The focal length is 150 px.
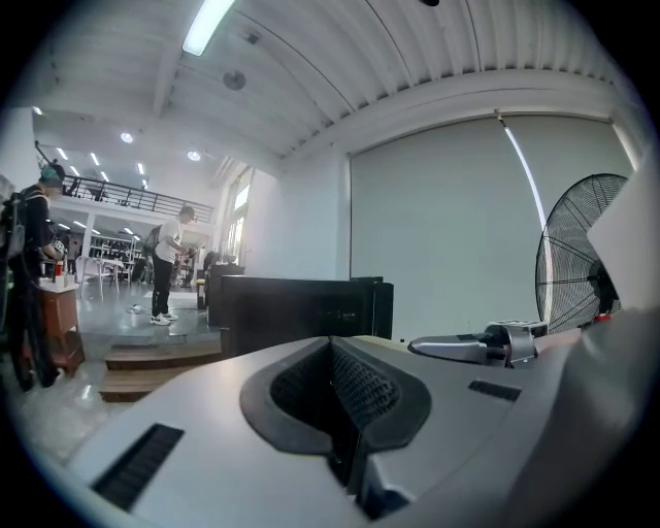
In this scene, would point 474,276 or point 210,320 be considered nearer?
point 474,276

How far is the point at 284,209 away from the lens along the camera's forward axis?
231.4 centimetres

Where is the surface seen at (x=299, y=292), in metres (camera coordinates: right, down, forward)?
(-0.077, 0.076, 0.384)

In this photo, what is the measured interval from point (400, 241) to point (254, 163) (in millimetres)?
2455

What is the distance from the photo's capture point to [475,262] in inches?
39.35

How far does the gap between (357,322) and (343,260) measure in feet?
4.056

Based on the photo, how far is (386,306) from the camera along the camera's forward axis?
41.9cm

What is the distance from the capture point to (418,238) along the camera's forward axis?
1325 millimetres

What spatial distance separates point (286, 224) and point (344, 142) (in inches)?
55.31

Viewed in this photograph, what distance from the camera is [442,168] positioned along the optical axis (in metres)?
1.199

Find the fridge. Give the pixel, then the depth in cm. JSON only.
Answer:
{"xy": [300, 308], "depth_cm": 38.6}

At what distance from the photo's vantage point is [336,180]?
170.6cm

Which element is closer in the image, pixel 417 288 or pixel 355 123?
pixel 417 288

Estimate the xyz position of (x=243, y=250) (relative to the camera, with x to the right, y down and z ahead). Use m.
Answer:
(-1.877, -0.261, 3.156)

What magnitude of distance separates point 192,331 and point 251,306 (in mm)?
2228

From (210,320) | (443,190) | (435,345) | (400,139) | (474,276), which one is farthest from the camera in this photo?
(210,320)

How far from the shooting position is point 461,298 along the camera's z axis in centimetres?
104.1

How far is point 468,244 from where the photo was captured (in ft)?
3.434

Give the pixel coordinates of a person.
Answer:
(166, 267)
